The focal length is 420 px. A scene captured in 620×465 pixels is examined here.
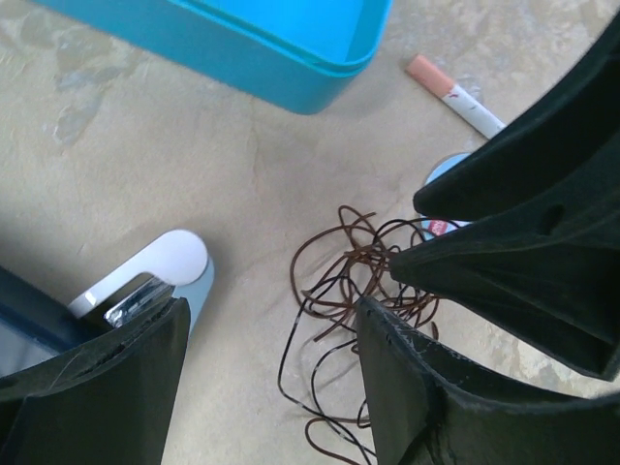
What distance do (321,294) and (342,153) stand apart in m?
0.083

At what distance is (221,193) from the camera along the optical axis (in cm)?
22.5

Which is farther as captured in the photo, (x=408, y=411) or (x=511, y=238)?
(x=511, y=238)

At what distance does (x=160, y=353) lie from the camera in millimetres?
112

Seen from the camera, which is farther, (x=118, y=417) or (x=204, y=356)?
(x=204, y=356)

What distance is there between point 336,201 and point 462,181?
0.090 meters

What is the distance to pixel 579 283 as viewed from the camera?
126 mm

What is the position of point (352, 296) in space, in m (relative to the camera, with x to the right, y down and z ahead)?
(0.024, 0.038, 0.243)

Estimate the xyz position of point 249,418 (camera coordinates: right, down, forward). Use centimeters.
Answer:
(-3.3, 10.0, 22.1)

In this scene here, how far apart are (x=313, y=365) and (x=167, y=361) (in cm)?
12.9

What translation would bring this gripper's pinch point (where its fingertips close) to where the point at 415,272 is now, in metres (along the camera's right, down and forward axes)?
(0.054, -0.011, 0.014)

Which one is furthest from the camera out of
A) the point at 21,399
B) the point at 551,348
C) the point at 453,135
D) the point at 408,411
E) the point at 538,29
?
the point at 538,29

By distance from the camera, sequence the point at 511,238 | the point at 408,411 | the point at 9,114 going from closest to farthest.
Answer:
the point at 408,411 → the point at 511,238 → the point at 9,114

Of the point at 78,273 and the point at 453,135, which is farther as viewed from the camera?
the point at 453,135

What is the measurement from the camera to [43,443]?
0.193 ft

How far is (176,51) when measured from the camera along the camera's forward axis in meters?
0.211

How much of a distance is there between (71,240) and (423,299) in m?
0.199

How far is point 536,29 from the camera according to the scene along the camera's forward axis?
0.986 feet

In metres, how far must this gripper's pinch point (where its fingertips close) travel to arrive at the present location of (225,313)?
0.082

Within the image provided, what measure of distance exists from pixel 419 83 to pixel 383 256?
11.3cm

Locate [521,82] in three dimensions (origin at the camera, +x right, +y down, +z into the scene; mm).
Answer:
(146, -103, 293)

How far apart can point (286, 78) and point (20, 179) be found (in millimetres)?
139

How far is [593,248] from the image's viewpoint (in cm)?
11.4

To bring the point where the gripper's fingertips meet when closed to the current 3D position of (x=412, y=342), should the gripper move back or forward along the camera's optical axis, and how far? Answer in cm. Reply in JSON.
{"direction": "back", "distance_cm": 4.7}

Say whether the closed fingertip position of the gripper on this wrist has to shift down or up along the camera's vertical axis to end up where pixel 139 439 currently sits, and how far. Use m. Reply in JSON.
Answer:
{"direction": "down", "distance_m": 0.024}

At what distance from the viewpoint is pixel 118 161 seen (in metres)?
0.210

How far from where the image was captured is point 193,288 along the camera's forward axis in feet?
0.635
